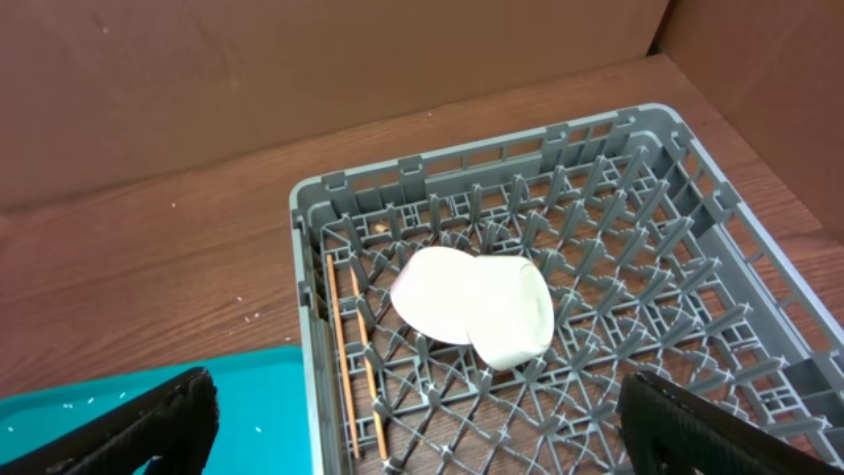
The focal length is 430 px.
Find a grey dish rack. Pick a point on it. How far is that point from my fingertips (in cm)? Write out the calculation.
Where the fingertips would meet: pixel (417, 392), depth: about 9.5 cm
Grey dish rack: pixel (596, 193), depth: about 58.5 cm
Forward = object depth - fingertip depth = 58.5 - 9.5 = 49.0 cm
Right of the fingertips: about 24.5 cm
Down from the fingertips: about -9.3 cm
Distance = sqrt(forward^2 + right^2 + down^2) = sqrt(49.0^2 + 24.5^2 + (-9.3)^2) = 55.6 cm
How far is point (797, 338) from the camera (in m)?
0.414
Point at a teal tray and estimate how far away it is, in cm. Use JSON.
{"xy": [261, 443], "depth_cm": 46.1}
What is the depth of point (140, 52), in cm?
51.0
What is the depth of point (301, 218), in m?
0.496
